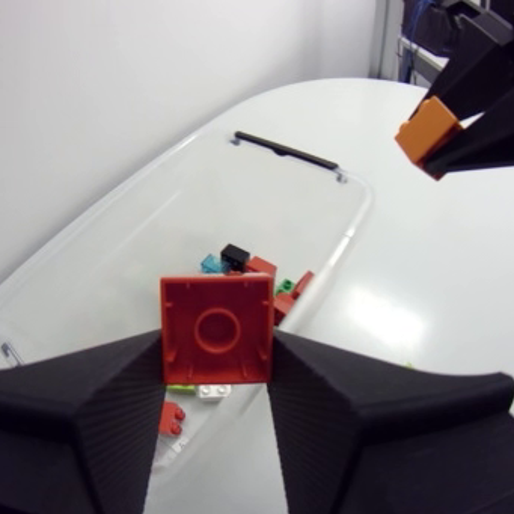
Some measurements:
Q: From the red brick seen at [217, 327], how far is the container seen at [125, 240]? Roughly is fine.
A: ~23 centimetres.
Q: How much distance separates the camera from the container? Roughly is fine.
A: ~30 centimetres.
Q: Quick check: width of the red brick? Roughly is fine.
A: ~3 centimetres.
